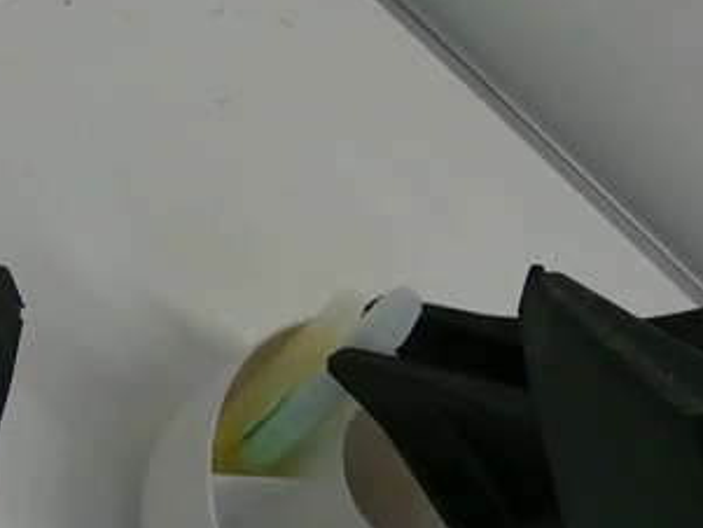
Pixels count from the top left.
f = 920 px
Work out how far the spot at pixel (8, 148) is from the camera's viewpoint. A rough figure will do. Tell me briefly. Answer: The z-distance from the camera to the spot at pixel (8, 148) is 18 in.
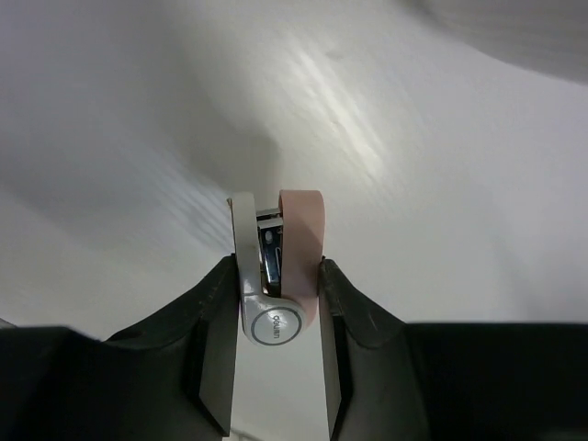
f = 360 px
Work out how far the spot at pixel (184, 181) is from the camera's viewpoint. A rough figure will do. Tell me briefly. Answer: The z-distance from the camera to the spot at pixel (184, 181) is 7 in.
